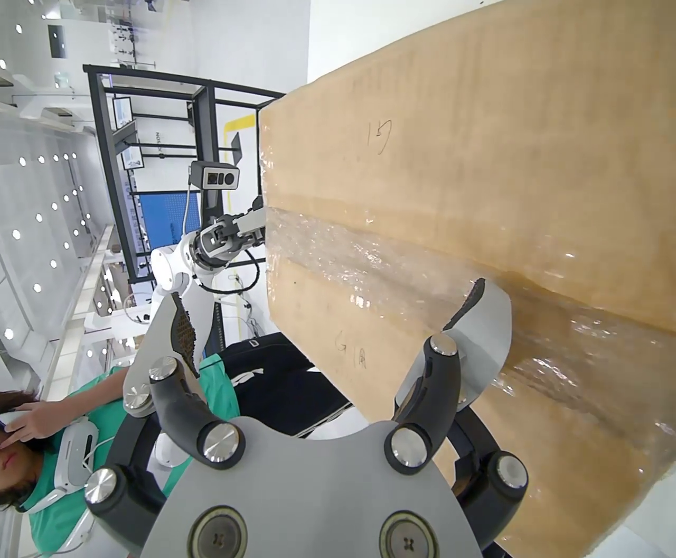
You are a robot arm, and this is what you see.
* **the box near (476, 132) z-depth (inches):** 3.7
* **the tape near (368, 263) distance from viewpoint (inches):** 6.6
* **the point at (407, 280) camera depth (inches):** 5.6
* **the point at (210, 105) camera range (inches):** 40.6
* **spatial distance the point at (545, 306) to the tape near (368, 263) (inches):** 3.8
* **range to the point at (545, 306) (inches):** 3.5
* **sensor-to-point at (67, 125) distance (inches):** 160.0
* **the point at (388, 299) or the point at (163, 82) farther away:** point at (163, 82)
